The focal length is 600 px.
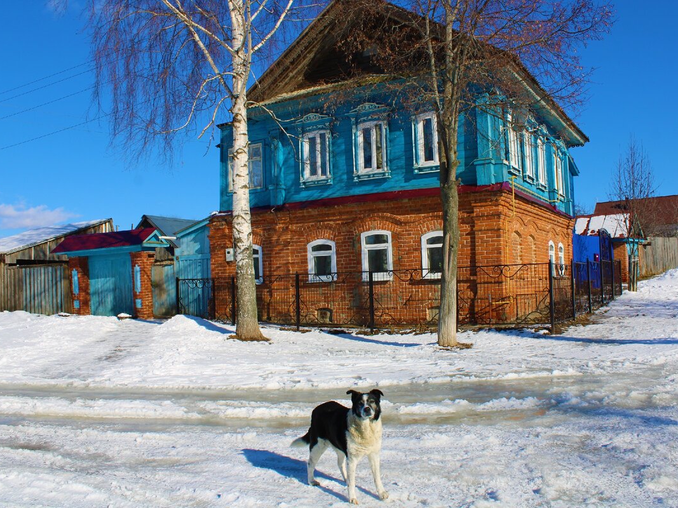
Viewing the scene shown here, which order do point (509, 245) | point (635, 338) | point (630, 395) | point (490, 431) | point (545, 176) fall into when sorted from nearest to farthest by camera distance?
1. point (490, 431)
2. point (630, 395)
3. point (635, 338)
4. point (509, 245)
5. point (545, 176)

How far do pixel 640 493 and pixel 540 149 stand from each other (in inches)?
670

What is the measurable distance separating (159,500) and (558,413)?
4.31 meters

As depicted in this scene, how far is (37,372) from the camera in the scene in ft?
35.1

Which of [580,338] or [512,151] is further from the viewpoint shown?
[512,151]

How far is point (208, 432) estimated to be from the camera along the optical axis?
630 cm

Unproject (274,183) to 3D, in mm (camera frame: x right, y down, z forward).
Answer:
(-2002, -2194, 18866)

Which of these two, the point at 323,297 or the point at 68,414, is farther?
the point at 323,297

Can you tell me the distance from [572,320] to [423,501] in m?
11.9

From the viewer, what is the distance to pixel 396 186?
16.9 metres

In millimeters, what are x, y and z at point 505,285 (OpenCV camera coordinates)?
(4231, 799, 15200)

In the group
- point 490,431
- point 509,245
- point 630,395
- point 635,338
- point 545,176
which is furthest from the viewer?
point 545,176

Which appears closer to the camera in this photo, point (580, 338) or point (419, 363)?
point (419, 363)

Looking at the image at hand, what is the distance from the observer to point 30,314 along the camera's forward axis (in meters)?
21.5

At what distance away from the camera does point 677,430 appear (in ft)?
18.3

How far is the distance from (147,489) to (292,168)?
1494 cm

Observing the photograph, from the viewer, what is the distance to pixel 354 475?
4397mm

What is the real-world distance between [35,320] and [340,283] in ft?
30.5

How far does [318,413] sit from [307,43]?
16.1 meters

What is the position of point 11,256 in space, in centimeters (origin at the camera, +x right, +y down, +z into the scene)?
(-1322, 9, 2460)

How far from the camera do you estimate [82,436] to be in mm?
6264

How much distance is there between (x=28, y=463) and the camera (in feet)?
17.2

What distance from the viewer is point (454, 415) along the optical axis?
667 cm
